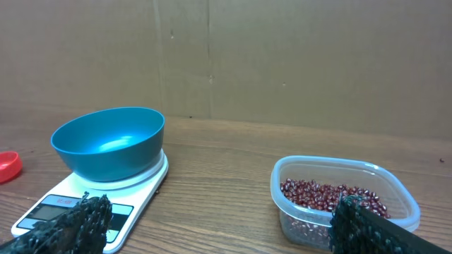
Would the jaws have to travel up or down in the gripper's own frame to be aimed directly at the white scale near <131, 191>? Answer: Down
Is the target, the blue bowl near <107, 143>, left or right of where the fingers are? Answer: Left
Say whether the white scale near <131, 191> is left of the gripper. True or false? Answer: True
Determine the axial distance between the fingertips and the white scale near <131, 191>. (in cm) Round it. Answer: 20 centimetres
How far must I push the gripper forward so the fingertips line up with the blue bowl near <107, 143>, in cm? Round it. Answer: 30 centimetres
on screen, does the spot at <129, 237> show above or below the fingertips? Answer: Below
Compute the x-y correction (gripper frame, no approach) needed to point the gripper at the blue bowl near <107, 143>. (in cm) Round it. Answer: 22 centimetres left, then 14 centimetres down
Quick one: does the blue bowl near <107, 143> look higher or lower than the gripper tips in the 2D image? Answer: Higher
